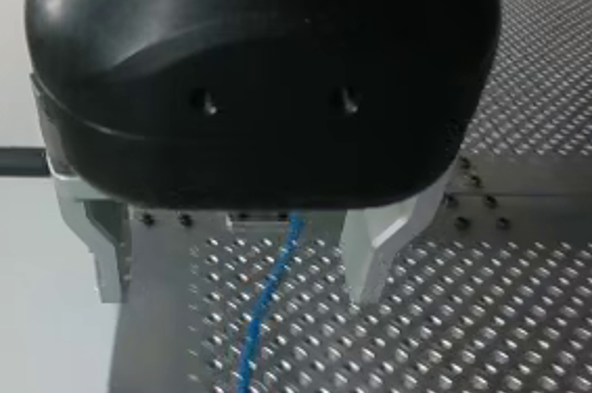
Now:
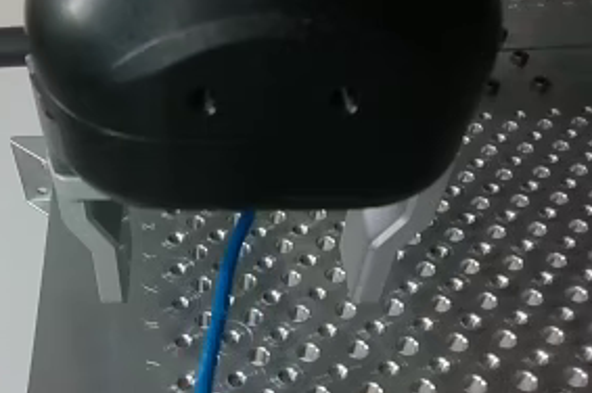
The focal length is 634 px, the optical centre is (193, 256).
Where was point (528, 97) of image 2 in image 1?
[493, 232]
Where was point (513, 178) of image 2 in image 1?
[473, 294]
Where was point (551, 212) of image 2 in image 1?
[499, 321]
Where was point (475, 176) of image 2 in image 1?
[444, 290]
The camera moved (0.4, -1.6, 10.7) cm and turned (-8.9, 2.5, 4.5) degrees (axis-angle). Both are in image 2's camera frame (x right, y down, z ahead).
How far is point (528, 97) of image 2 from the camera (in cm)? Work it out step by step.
In image 1: (493, 232)
Lens distortion: small
With the camera's turn undone = (493, 232) rotated by (8.9, -2.5, -4.5) degrees = (459, 111)
Shift in x = 459 - 528 = -69 px
Pixels from centre = 459 - 193 = 266 px
Depth = (focal length * move right - pixels from centre * move ahead) / shift = (634 * 0.4 - 266 * 10.7) / (-69) = (253.6 - 2846.2) / (-69) = -2592.6 / (-69) = 37.6 cm
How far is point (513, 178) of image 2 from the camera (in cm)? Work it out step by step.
In image 1: (473, 294)
Lens distortion: small
With the camera's turn undone = (473, 294) rotated by (8.9, -2.5, -4.5) degrees = (440, 175)
Shift in x = 440 - 513 = -73 px
Pixels from centre = 440 - 193 = 247 px
Depth = (focal length * move right - pixels from centre * move ahead) / shift = (634 * 0.4 - 247 * 10.7) / (-73) = (253.6 - 2642.9) / (-73) = -2389.3 / (-73) = 32.7 cm
